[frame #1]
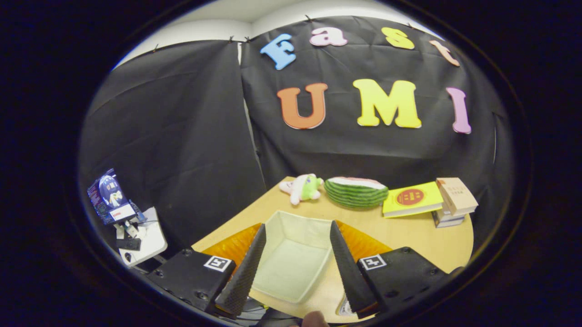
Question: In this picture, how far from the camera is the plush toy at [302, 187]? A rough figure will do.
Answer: around 0.68 meters

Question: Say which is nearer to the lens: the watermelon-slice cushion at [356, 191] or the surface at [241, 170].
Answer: the watermelon-slice cushion at [356, 191]

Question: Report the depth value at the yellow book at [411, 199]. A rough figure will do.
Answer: around 0.45 meters

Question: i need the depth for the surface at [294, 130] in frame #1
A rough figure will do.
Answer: around 0.88 meters

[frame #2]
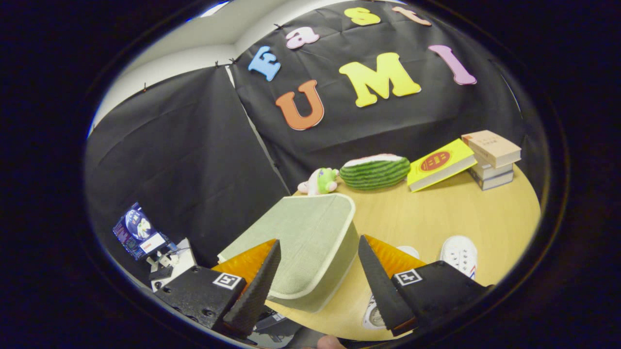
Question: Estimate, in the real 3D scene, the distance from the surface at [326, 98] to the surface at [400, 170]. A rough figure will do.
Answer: around 0.57 meters

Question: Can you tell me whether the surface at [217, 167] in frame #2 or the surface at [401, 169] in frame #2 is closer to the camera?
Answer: the surface at [401, 169] in frame #2

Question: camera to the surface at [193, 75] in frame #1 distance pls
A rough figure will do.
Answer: around 0.56 meters

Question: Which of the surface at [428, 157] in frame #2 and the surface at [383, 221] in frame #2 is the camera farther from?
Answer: the surface at [428, 157] in frame #2

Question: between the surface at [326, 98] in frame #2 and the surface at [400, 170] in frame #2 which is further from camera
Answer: the surface at [326, 98] in frame #2

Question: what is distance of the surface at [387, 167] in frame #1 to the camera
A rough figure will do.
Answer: around 0.68 meters

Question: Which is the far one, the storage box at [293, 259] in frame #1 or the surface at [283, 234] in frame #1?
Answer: the surface at [283, 234] in frame #1

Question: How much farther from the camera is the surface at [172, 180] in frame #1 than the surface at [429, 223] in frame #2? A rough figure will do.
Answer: 0.33 meters

